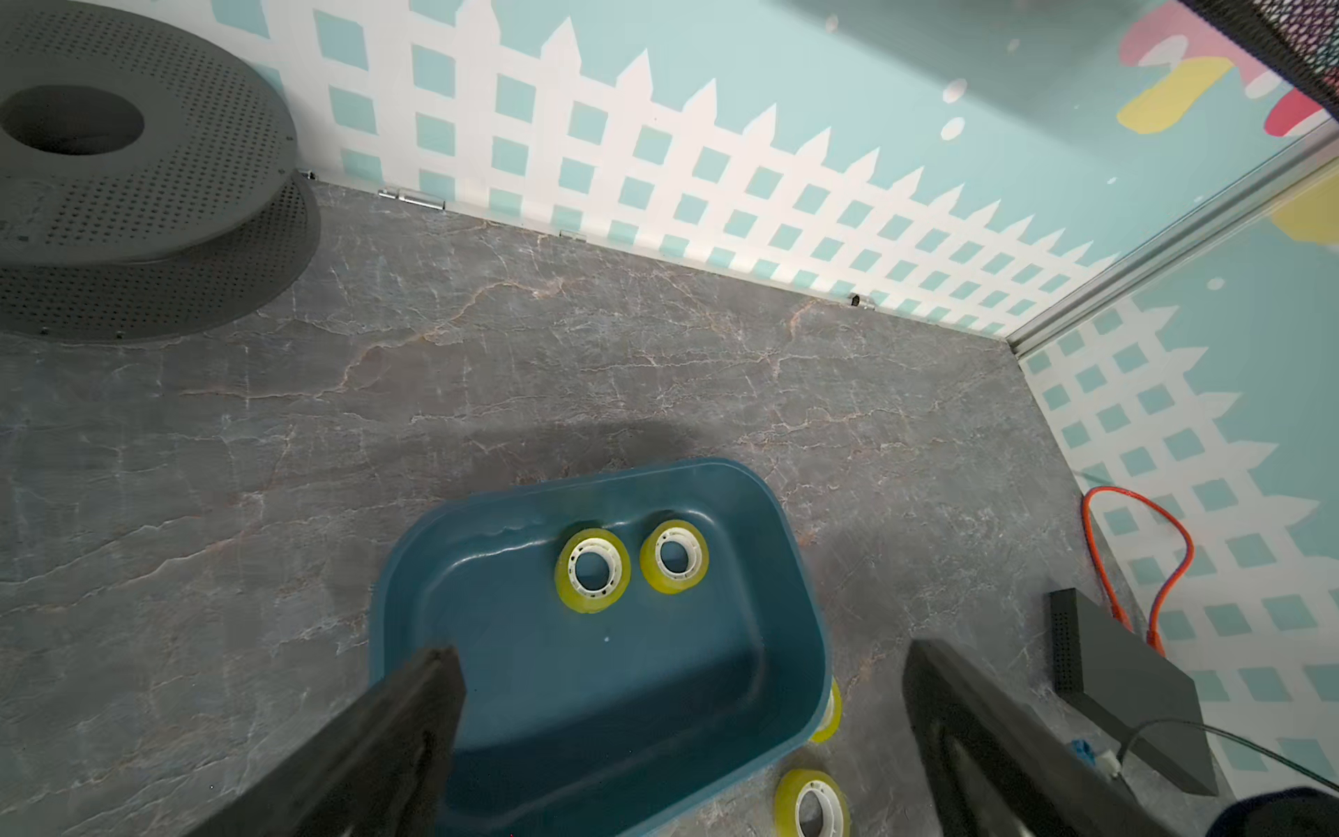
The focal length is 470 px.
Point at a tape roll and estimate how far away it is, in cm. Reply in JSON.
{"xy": [593, 542], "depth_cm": 31.6}
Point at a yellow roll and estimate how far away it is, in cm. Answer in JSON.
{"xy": [802, 782], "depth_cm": 30.1}
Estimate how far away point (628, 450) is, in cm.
37.8
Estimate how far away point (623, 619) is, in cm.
31.5
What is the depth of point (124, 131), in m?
0.29
